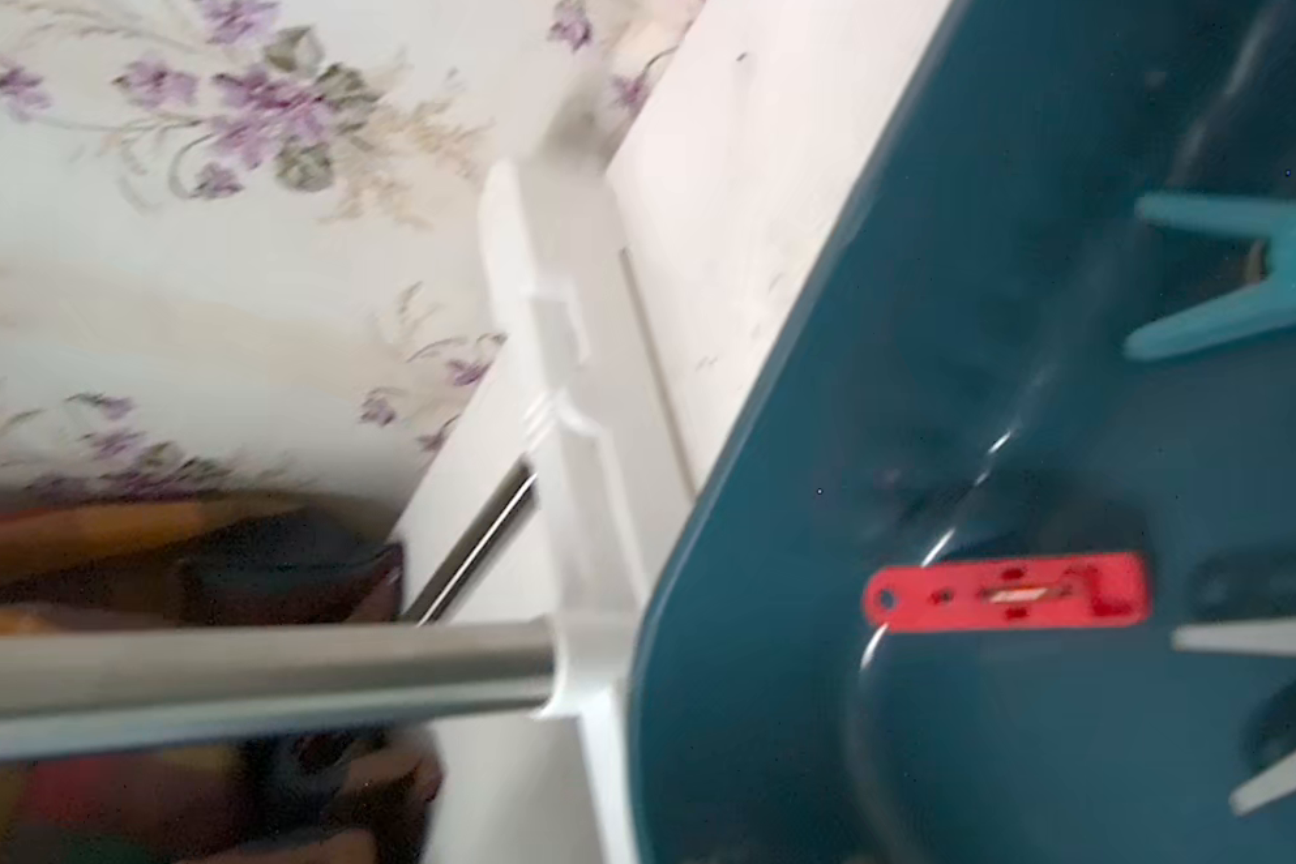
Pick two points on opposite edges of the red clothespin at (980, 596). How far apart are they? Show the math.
Physical size: about 5.8 cm
Edges: (863, 602), (1147, 588)
Size in the image = sqrt((1147 - 863)^2 + (602 - 588)^2) = 284 px
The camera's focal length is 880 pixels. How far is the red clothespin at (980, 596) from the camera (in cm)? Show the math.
Depth = focal length * physical size / size in the image = 880 * 5.8 / 284 = 18.0 cm
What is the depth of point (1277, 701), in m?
0.156
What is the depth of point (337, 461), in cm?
49.6
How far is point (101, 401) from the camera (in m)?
0.419
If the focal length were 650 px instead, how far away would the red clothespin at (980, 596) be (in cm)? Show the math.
Depth = focal length * physical size / size in the image = 650 * 5.8 / 284 = 13.3 cm
